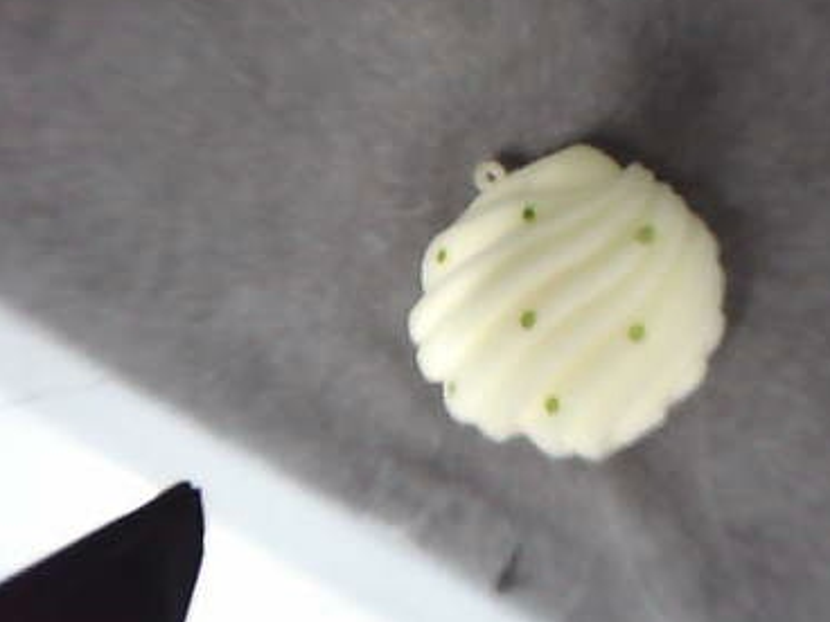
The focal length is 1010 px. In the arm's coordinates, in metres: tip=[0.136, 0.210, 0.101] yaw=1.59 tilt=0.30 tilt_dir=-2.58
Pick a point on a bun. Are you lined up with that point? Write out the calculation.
Bun: at (571, 296)
Where the gripper would land: (606, 409)
Offset right in the image ~ -0.007 m
Offset up in the image ~ 0.019 m
Image right, in the arm's axes = (cos(yaw), sin(yaw)) = (cos(1.59), sin(1.59)) = (-0.019, 1.000)
Image up, in the arm's axes = (-sin(yaw), cos(yaw)) = (-1.000, -0.019)
Move = offset right * image right + offset up * image up = -0.007 * (-0.019, 1.000) + 0.019 * (-1.000, -0.019) = (-0.019, -0.007) m
Goal = tip + move = (0.136, 0.210) + (-0.019, -0.007) = (0.117, 0.203) m
Length of the move = sqrt((-0.019)**2 + (-0.007)**2) = 0.02025 m
Lined up (within 0.02 m)? 0.02025 >= 0.02, so no
